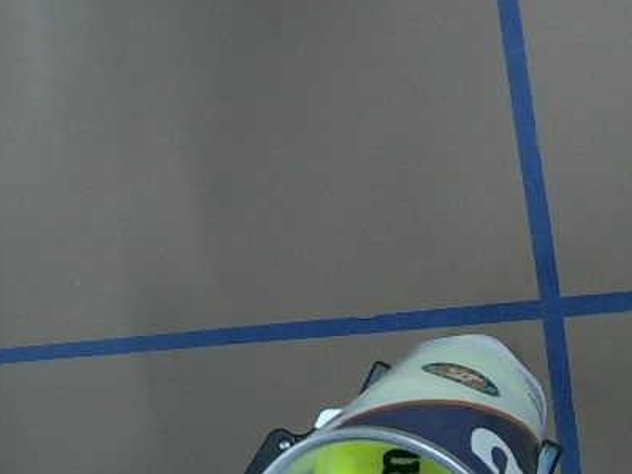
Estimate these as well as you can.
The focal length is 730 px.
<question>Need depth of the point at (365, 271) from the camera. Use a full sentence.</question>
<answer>The estimated depth of the point at (365, 271) from the camera is 404 millimeters.</answer>
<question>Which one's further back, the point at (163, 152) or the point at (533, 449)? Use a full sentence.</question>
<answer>Of the pair the point at (163, 152) and the point at (533, 449), the one farther out is the point at (163, 152).</answer>
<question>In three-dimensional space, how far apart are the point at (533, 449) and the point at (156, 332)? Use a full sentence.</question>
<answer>A straight line from the point at (533, 449) to the point at (156, 332) would be 282 millimeters long.</answer>
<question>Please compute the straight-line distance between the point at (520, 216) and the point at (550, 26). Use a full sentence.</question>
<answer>Between the point at (520, 216) and the point at (550, 26), the distance is 95 millimeters.</answer>
